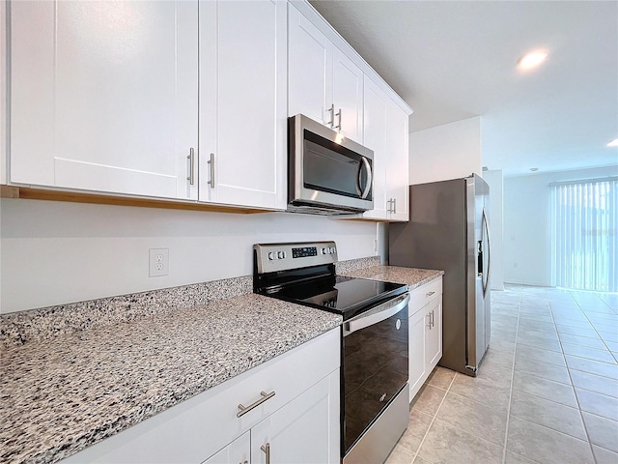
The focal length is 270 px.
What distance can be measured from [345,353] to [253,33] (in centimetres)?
141

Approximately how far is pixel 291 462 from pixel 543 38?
275cm

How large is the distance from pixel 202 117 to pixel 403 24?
1466 mm

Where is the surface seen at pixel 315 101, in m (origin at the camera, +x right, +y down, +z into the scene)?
(0.03, -0.71, 1.44)

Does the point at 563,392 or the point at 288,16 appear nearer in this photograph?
the point at 288,16

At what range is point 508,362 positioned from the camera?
2586 millimetres

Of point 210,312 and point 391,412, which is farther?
point 391,412

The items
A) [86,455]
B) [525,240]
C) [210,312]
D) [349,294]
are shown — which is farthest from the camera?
[525,240]

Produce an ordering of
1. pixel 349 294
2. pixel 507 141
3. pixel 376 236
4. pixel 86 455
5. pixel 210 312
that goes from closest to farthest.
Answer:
pixel 86 455, pixel 210 312, pixel 349 294, pixel 376 236, pixel 507 141

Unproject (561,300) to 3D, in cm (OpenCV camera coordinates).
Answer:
(458, 124, 484)

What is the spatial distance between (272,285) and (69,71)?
1200 mm

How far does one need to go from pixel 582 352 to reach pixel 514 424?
1.81 metres

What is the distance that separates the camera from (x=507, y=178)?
646 cm

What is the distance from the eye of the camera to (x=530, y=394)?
6.77ft

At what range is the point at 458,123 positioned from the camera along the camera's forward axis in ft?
9.96

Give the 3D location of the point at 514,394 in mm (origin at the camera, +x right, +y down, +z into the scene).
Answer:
(1593, 1263, 2072)

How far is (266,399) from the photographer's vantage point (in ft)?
2.57

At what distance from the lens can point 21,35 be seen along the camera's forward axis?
0.63 m

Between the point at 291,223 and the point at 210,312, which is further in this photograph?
the point at 291,223

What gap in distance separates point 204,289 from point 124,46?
3.14ft

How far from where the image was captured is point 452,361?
242 centimetres

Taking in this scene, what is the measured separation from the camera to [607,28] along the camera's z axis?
169 cm

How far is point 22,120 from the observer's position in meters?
0.63
